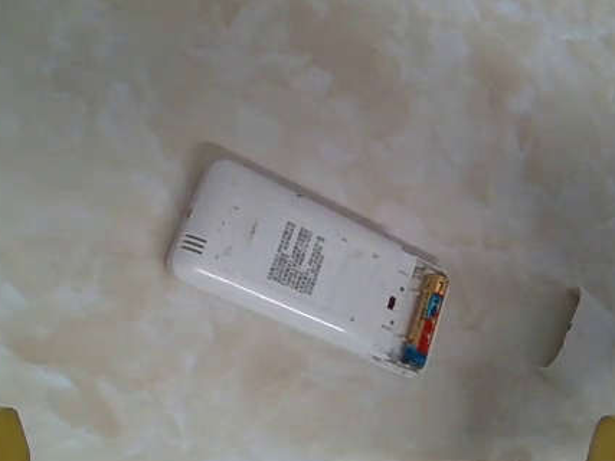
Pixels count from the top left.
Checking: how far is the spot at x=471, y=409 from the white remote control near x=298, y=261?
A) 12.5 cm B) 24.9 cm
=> A
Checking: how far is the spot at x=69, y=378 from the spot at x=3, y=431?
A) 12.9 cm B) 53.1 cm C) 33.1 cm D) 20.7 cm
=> A
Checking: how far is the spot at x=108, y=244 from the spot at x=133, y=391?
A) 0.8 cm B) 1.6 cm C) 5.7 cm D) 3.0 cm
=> C
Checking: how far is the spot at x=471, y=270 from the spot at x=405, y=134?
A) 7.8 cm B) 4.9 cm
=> A
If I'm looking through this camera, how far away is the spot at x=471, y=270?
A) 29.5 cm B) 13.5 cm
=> A
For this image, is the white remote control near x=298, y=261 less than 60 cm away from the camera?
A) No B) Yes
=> B
